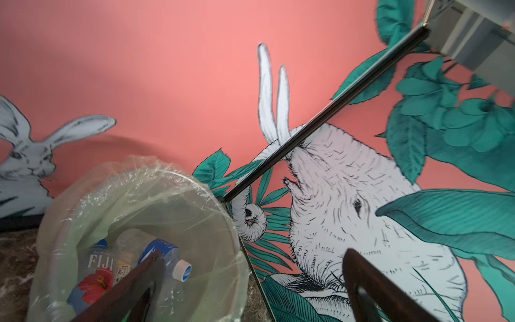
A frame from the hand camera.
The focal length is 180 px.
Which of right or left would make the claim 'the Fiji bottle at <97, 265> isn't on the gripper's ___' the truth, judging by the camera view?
Right.
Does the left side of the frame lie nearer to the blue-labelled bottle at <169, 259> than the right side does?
Yes.
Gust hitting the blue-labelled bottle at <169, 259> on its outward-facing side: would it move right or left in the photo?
Right.
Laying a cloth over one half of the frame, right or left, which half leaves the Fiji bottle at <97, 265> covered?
Left.
